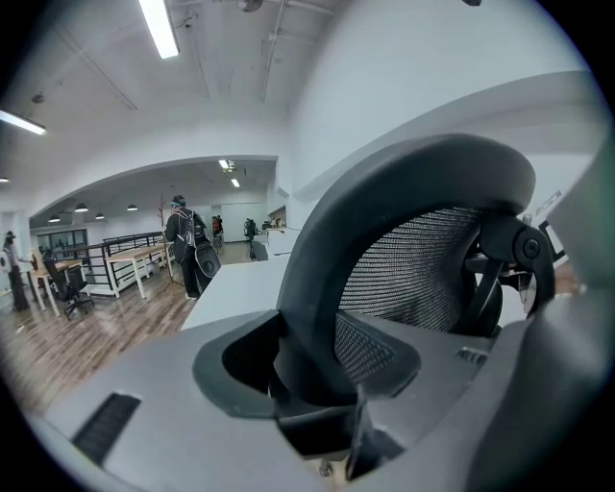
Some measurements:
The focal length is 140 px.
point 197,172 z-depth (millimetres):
3917
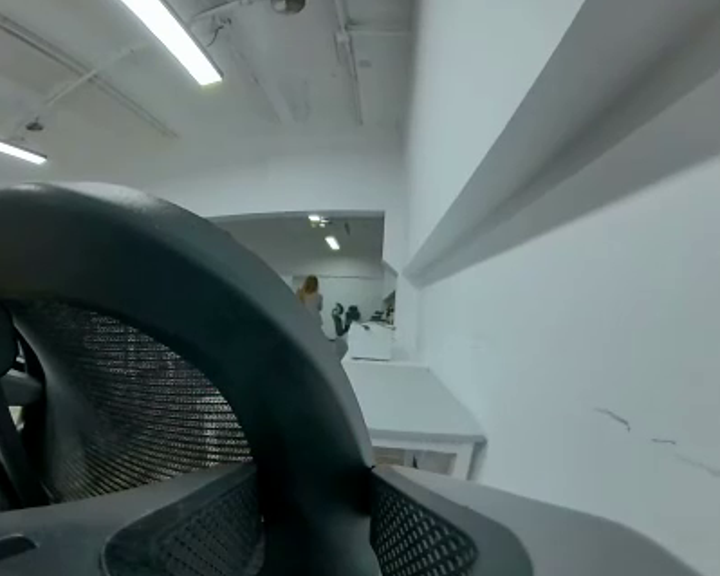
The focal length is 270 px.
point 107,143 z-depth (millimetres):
3084
